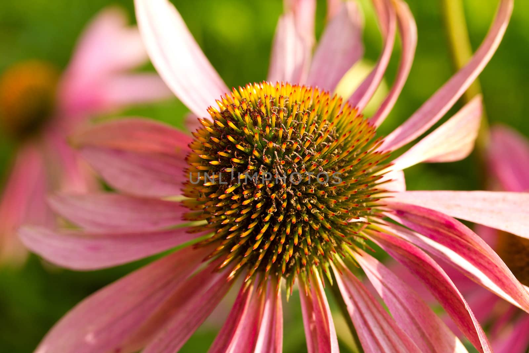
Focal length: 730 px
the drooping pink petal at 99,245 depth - 0.129 m.
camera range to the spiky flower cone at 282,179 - 0.116 m.
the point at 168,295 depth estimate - 0.126 m.
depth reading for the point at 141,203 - 0.134 m.
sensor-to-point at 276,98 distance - 0.123 m.
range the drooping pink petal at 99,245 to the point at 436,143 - 0.061 m.
